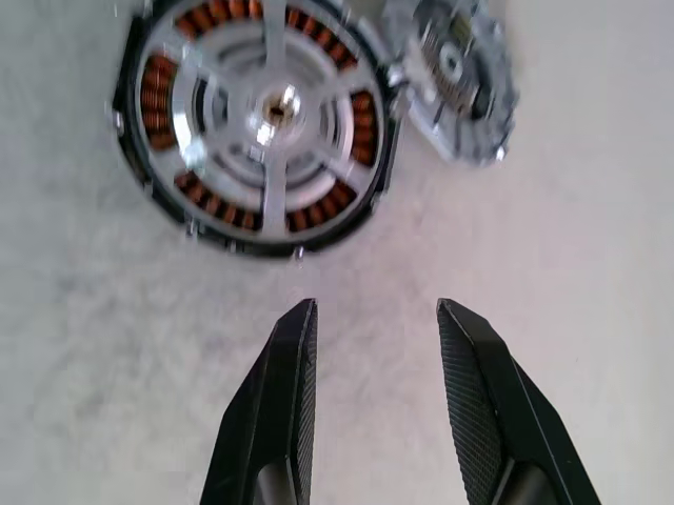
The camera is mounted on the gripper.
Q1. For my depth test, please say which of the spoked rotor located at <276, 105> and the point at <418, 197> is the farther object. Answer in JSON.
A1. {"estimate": "point at <418, 197>"}

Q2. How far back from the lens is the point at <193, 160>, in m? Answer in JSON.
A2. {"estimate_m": 0.122}

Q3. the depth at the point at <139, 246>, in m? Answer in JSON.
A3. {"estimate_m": 0.137}

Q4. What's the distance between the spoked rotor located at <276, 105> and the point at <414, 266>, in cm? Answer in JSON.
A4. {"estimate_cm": 9.8}

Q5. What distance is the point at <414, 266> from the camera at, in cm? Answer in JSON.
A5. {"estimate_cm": 19.2}

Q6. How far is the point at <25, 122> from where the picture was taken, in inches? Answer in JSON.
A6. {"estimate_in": 4.9}

